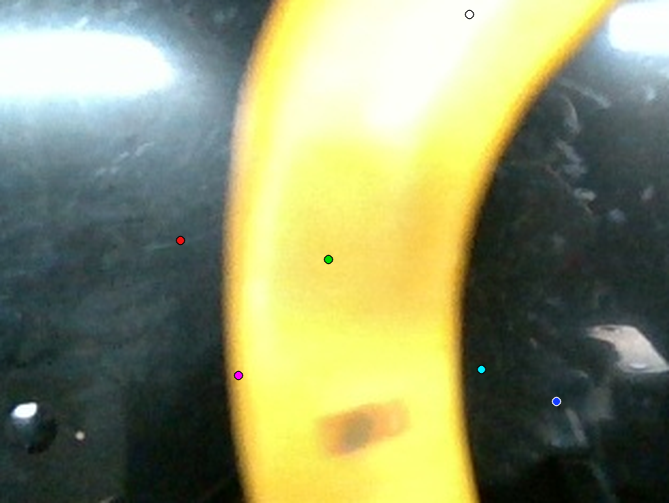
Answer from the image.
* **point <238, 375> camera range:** 11 cm
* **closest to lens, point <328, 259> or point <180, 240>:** point <328, 259>
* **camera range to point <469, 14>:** 10 cm
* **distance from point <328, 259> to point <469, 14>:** 4 cm
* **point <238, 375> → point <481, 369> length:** 5 cm
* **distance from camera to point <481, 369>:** 15 cm
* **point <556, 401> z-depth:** 15 cm
